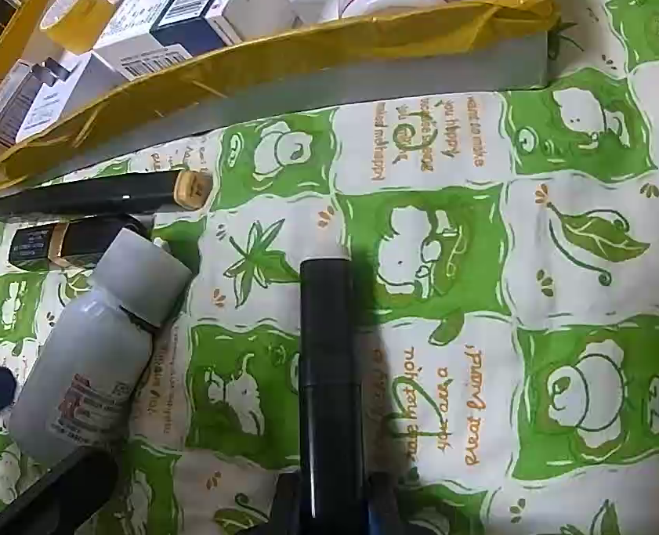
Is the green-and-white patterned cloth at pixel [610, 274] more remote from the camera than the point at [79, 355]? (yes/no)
No.
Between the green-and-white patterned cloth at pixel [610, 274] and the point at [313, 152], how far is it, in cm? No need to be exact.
9 cm.
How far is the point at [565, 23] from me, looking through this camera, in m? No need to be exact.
0.13 m.
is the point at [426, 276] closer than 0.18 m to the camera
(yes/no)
Yes.
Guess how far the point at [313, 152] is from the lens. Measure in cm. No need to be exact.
15 cm.
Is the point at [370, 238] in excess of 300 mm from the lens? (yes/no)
No.
